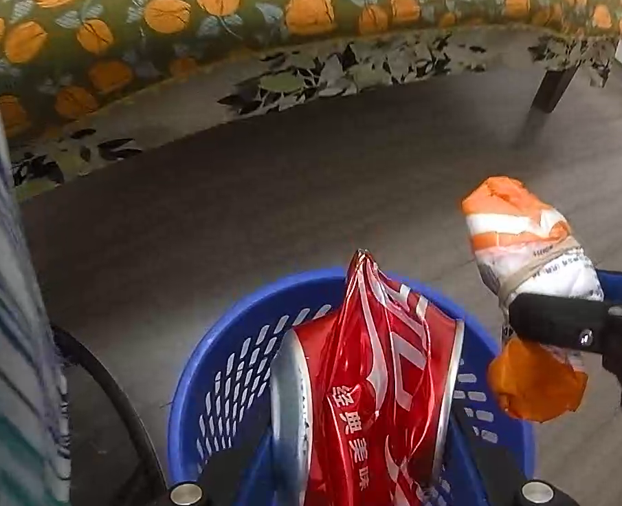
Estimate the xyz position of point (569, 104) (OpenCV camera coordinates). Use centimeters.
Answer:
(72.5, -46.3, 100.7)

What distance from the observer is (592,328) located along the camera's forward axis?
0.354 feet

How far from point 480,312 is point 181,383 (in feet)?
1.583

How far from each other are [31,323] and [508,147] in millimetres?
906

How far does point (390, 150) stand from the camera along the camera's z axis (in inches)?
30.43

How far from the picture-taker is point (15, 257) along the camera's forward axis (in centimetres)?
16.5

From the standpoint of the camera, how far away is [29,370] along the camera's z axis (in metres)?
0.160

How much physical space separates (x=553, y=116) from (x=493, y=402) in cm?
95.9

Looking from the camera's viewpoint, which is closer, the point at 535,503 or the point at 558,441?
the point at 535,503

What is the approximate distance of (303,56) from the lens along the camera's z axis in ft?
1.672

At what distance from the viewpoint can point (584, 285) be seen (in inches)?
5.35

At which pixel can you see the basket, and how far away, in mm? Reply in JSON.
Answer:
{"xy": [221, 396], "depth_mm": 316}

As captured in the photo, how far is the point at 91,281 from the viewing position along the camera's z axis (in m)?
0.570

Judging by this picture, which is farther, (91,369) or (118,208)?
(118,208)

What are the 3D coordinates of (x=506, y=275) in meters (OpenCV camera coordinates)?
(0.074, 0.007, 0.149)

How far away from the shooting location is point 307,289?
0.314 meters

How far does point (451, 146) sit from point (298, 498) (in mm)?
817

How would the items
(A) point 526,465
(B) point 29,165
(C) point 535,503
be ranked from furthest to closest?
(B) point 29,165, (A) point 526,465, (C) point 535,503
